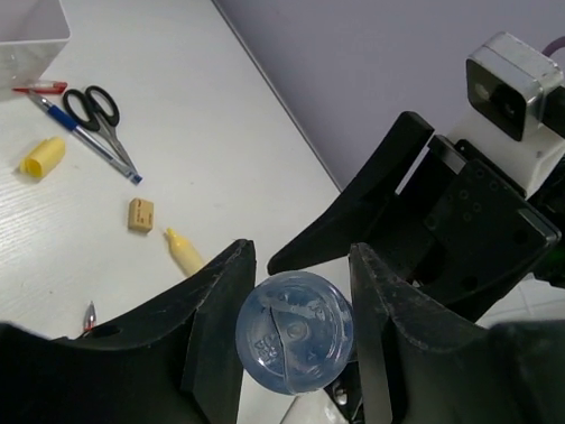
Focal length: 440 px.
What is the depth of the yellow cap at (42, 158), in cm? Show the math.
Physical size ≈ 4.5 cm
Endpoints: (27, 174), (62, 139)
Apparent size = √((62 - 27)² + (174 - 139)²) = 49 px
Distance from the camera = focal length × physical size / apparent size = 440 × 4.5 / 49 = 40.4 cm
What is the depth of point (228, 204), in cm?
58.2
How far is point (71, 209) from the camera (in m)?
0.41
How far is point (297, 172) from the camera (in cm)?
74.6
